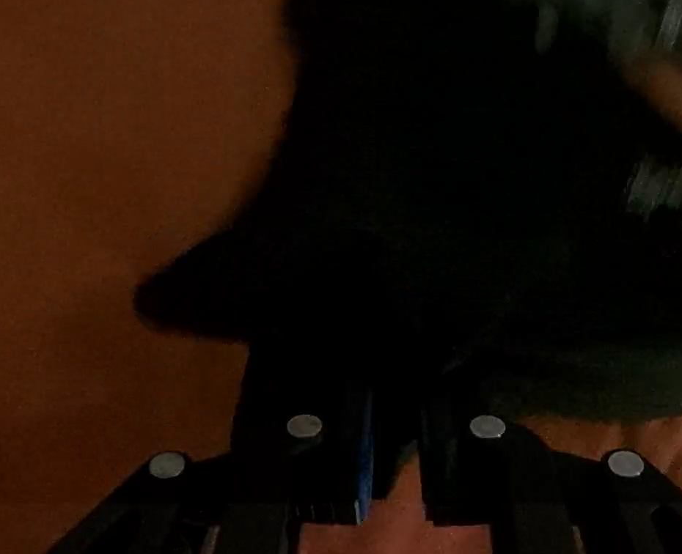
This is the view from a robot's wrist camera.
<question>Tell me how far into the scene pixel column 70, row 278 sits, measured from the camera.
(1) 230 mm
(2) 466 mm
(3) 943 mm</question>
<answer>(1) 230 mm</answer>
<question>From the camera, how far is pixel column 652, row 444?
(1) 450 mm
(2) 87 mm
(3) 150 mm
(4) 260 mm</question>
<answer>(4) 260 mm</answer>
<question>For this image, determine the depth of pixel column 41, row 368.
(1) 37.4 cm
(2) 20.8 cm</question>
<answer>(2) 20.8 cm</answer>
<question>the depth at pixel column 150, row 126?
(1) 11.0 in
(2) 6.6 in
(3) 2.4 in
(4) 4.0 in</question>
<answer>(1) 11.0 in</answer>
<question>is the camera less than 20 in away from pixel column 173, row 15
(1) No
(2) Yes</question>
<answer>(2) Yes</answer>
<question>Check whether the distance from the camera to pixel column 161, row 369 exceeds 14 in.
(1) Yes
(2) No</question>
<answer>(2) No</answer>
